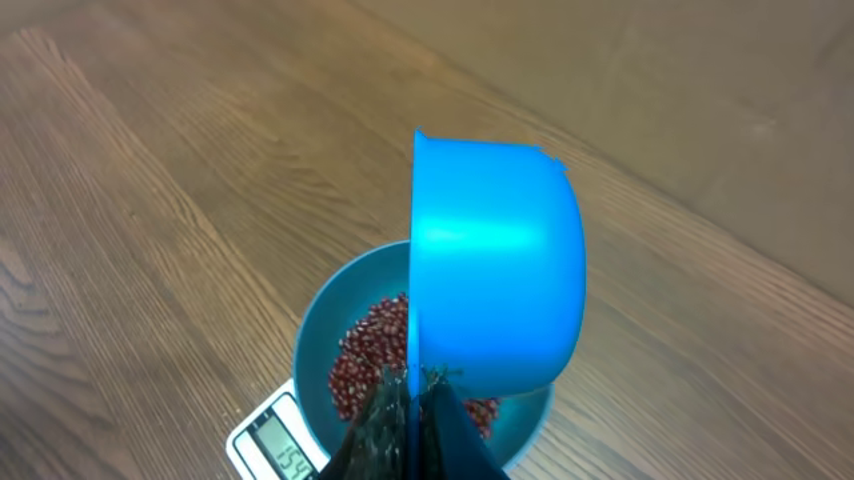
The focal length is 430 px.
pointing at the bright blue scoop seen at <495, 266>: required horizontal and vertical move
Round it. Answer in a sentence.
Aligning the claw with the bright blue scoop seen at <495, 266> in the gripper frame takes 2 cm to the right and 2 cm up.

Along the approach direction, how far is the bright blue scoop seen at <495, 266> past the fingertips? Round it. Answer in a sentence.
The approach-axis offset between the TCP and the bright blue scoop seen at <495, 266> is 2 cm.

